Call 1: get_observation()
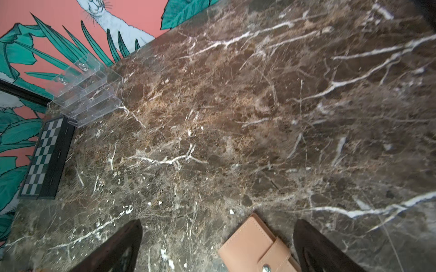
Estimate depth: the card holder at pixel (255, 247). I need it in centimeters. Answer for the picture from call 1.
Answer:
around 20.8 cm
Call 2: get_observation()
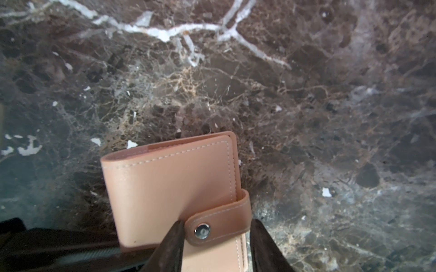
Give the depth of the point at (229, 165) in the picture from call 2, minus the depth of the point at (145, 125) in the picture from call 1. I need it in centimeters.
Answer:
-29.4 cm
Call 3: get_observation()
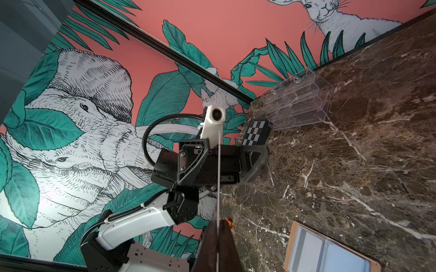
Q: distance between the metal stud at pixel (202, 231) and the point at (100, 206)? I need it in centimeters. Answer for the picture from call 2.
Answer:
around 9.5 cm
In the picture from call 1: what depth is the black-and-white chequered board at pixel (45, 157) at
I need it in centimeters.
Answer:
around 47.4 cm
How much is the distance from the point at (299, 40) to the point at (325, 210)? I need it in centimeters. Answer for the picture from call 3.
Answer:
around 46.4 cm
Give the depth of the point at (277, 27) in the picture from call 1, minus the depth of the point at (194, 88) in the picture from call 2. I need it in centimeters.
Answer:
19.6 cm
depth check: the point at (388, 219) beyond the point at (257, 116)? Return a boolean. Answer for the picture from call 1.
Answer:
false
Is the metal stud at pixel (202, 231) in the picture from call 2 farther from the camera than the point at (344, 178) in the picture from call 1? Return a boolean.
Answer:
false
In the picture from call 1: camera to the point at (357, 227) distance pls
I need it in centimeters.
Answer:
around 18.5 cm
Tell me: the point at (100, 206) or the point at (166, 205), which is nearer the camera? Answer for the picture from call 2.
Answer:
the point at (166, 205)
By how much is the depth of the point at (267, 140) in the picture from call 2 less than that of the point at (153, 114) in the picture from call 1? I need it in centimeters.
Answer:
27.3 cm
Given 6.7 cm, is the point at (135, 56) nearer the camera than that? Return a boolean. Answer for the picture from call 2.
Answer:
false
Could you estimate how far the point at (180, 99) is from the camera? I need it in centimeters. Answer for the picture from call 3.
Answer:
around 81.3 cm
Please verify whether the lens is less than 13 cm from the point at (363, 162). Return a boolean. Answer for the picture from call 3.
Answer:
false
